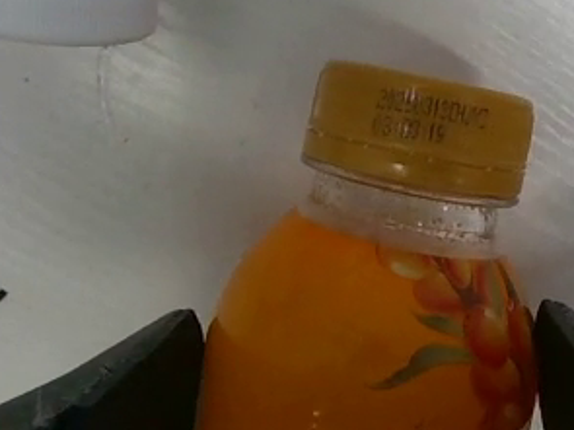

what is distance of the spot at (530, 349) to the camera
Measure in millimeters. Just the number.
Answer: 132
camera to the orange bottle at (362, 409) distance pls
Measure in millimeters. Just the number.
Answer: 117
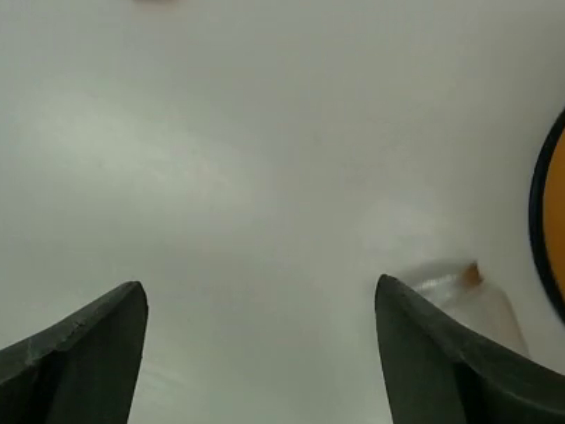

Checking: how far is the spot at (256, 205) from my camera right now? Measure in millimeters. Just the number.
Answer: 370
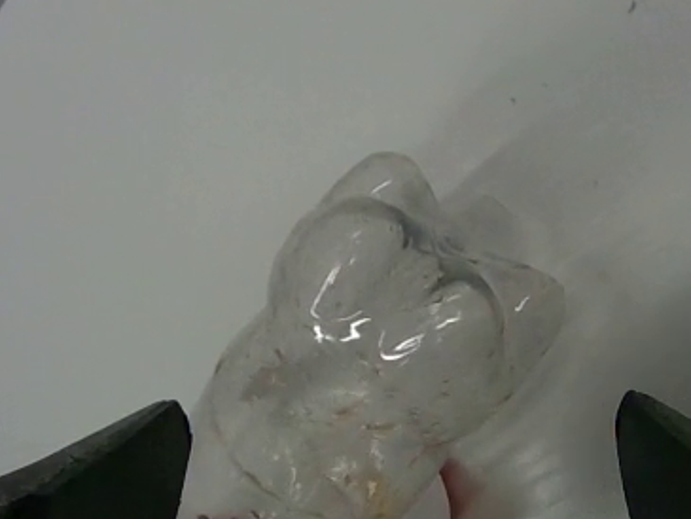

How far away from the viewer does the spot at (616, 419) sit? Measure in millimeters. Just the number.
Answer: 166
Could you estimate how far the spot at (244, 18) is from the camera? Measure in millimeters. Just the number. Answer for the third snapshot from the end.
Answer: 151
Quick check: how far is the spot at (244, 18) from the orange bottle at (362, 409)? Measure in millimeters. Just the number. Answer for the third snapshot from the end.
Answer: 78
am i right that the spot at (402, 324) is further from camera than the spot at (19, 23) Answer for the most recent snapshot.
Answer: no
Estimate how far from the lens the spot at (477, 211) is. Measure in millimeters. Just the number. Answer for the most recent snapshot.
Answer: 197
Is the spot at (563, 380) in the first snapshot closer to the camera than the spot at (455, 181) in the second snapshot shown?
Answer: yes
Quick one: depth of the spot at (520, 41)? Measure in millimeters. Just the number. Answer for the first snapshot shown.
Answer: 149
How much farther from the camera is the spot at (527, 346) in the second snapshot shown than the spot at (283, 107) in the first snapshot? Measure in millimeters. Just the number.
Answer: 195
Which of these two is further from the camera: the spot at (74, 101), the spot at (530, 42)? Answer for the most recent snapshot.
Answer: spot at (74, 101)
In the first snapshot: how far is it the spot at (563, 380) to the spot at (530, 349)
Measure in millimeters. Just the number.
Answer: 16
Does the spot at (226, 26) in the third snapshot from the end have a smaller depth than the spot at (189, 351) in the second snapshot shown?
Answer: yes
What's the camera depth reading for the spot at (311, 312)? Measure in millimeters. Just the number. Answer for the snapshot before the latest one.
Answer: 361
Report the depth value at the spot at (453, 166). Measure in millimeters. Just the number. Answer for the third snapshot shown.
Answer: 203
